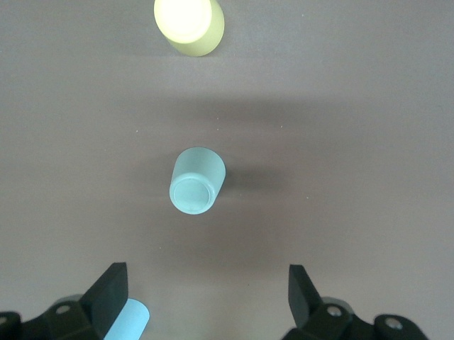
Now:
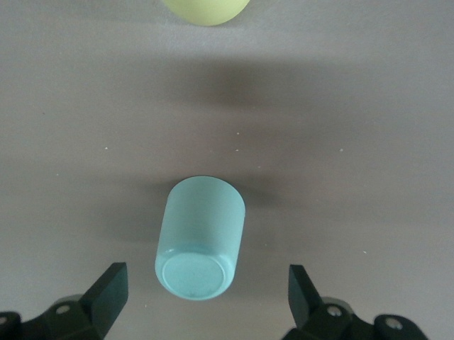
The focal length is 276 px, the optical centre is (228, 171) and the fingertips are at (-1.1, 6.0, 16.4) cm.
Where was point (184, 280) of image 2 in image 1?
[186, 199]
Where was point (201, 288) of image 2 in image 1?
[196, 205]
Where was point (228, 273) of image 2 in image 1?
[211, 195]
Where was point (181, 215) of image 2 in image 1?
[185, 165]
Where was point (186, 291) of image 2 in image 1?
[187, 206]
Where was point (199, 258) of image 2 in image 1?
[195, 183]
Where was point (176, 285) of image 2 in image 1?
[182, 203]
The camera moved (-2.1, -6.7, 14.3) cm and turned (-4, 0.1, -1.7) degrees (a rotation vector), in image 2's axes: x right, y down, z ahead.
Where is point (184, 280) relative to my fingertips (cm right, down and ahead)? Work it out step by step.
In image 1: (186, 199)
Lens distortion: small
Corrected for the turn = (186, 199) rotated by (4, -0.1, 1.7) degrees = (185, 178)
Disparity in y = 178 − 280 = -102 px
Pixels from centre = 178 − 171 = 7 px
Depth = (focal length × move down − pixels from centre × move ahead) / disparity = (276 × (-6.7) − 7 × 14.3) / (-102) = (-1849.2 − 100.1) / (-102) = -1949.3 / (-102) = 19.1 cm
Right of the camera ≈ -3.1 cm
Down from the camera ≈ 7.7 cm
Offset = (right, down, depth) − fingertips = (-3.1, 7.7, 19.1) − (-1.1, 6.0, 16.4) = (-2.0, 1.7, 2.7) cm
If I closed now, would that point be between the fingertips? no
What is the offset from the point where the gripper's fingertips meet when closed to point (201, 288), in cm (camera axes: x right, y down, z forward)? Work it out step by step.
In image 1: (196, 205)
Lens distortion: small
Corrected for the turn = (196, 205) rotated by (4, -0.1, 1.7) degrees = (195, 185)
Disparity in y = 185 − 288 = -103 px
Pixels from centre = 185 − 171 = 14 px
Depth = (focal length × move down − pixels from centre × move ahead) / disparity = (276 × (-6.7) − 14 × 14.3) / (-103) = (-1849.2 − 200.2) / (-103) = -2049.4 / (-103) = 19.9 cm
Right of the camera ≈ -2.0 cm
Down from the camera ≈ 8.6 cm
Offset = (right, down, depth) − fingertips = (-2.0, 8.6, 19.9) − (-1.1, 6.0, 16.4) = (-0.9, 2.6, 3.5) cm
If I closed now, would that point be between the fingertips? no
